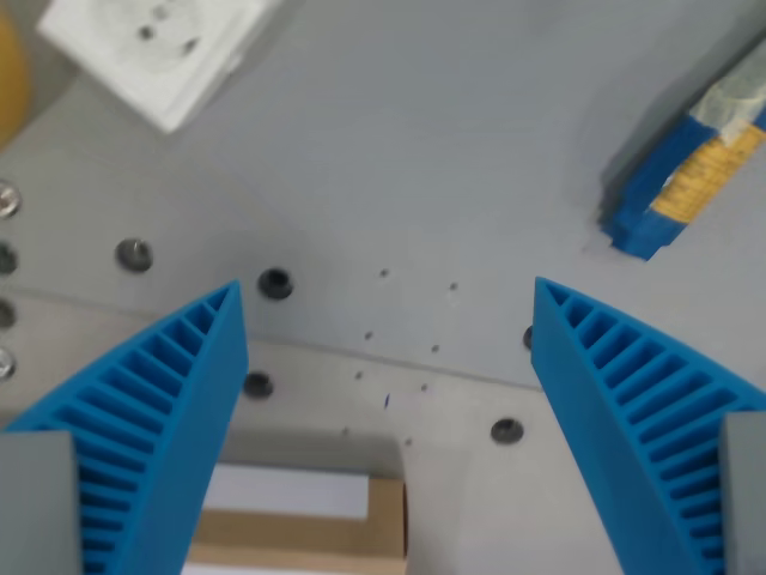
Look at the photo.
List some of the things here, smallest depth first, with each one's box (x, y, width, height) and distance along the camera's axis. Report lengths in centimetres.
1. white power socket: [38, 0, 243, 132]; 27.8 cm
2. yellow round object: [0, 11, 31, 139]; 31.2 cm
3. blue taped object: [603, 114, 114, 146]; 32.0 cm
4. brown cardboard box: [188, 479, 219, 96]; 36.5 cm

